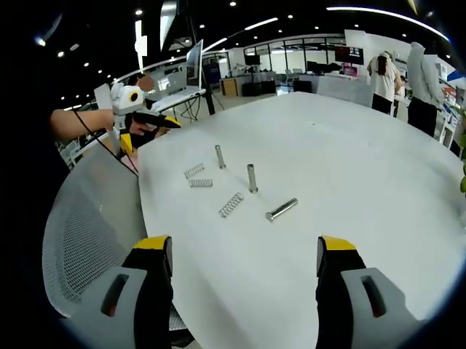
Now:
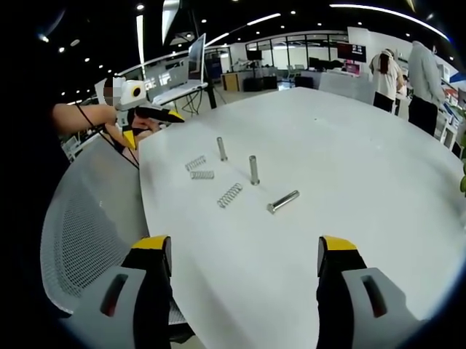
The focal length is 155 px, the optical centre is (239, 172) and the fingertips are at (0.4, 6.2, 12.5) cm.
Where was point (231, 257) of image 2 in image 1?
[232, 265]
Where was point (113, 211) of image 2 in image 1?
[113, 217]
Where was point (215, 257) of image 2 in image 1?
[217, 264]
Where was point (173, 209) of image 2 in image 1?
[173, 217]
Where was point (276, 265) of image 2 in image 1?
[275, 272]
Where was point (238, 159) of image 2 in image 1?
[237, 167]
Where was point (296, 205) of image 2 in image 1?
[295, 213]
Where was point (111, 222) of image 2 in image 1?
[111, 228]
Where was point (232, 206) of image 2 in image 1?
[233, 216]
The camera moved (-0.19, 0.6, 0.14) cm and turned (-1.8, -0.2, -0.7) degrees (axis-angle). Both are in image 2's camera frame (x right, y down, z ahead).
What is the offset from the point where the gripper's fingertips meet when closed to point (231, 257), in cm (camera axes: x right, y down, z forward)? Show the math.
Match in image 1: (232, 265)
Lens distortion: too large to triangulate
Depth ~ 18.3 cm
Right of the camera ~ -1.0 cm
Down from the camera ~ 11.4 cm
Offset = (right, down, depth) - fingertips = (-1.0, 11.4, 18.3) - (0.4, 6.2, 12.5) = (-1.4, 5.2, 5.8) cm
Would the fingertips close on that exact spot? no
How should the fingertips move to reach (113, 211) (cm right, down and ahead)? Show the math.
Match in image 1: (113, 217)
Lens distortion: too large to triangulate
Depth ~ 21.7 cm
Right of the camera ~ -24.1 cm
Down from the camera ~ 7.5 cm
Offset = (right, down, depth) - fingertips = (-24.1, 7.5, 21.7) - (0.4, 6.2, 12.5) = (-24.5, 1.3, 9.2) cm
Would the fingertips close on that exact spot? no
